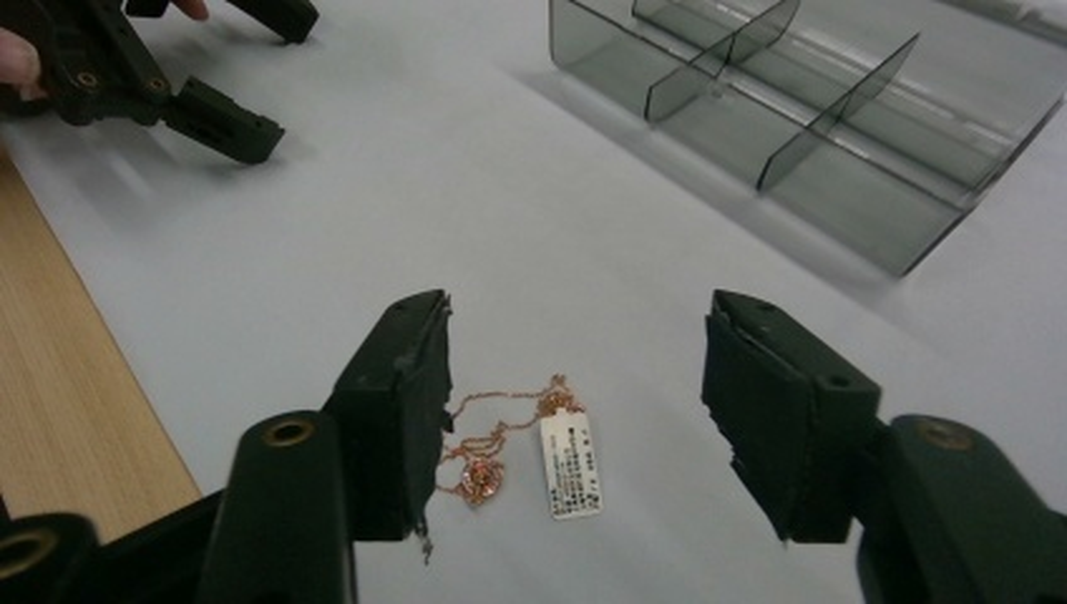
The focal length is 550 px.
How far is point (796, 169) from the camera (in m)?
0.213
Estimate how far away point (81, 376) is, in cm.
20.4
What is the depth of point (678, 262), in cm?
21.2
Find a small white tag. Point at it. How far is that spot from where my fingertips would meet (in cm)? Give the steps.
Where the fingertips would meet: at (575, 333), depth ≈ 11.2 cm
Small white tag: at (569, 464), depth ≈ 16.8 cm
Forward = object depth - fingertip depth = 16.8 - 11.2 = 5.6 cm
Right of the fingertips ≈ 0.3 cm
Down from the fingertips ≈ 4.4 cm
Total distance = √(forward² + right² + down²) = √(5.6² + 0.3² + 4.4²) = 7.1 cm
